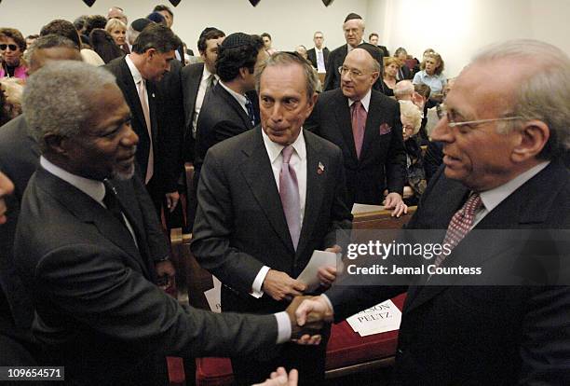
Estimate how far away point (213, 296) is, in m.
2.383
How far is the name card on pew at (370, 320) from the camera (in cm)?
242.8
